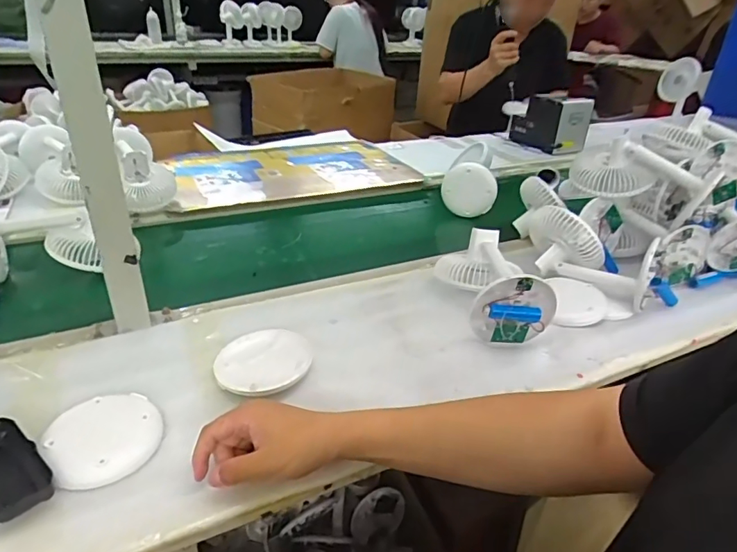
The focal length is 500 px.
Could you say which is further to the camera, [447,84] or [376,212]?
[447,84]

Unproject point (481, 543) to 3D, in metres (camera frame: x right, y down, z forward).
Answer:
(0.194, 0.461, 0.869)

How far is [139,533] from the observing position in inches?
16.77

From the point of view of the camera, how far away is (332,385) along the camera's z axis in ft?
1.898

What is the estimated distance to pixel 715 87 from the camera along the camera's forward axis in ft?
5.272

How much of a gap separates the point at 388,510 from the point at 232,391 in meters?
0.518

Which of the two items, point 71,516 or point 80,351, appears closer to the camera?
point 71,516

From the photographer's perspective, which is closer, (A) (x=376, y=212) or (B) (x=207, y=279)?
(B) (x=207, y=279)

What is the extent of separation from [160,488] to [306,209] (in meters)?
0.670

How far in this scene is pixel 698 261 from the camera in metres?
0.792

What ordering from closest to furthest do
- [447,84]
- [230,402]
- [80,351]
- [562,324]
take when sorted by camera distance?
[230,402] < [80,351] < [562,324] < [447,84]

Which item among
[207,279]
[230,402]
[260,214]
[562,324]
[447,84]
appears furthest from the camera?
[447,84]

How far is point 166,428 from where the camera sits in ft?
1.702

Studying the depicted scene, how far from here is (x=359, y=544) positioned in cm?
91.3

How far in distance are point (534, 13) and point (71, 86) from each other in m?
1.277

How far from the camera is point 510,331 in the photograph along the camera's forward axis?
0.641m

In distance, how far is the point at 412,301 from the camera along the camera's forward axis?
72.4 cm

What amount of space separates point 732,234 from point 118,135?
1.137 metres

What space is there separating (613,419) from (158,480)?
1.334 ft

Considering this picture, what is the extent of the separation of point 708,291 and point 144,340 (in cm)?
84.4

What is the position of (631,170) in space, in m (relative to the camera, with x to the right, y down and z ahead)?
(0.411, -0.165, 0.789)

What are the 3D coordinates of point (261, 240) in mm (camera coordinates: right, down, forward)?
(-192, -63, 912)

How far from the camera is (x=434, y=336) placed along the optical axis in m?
0.661
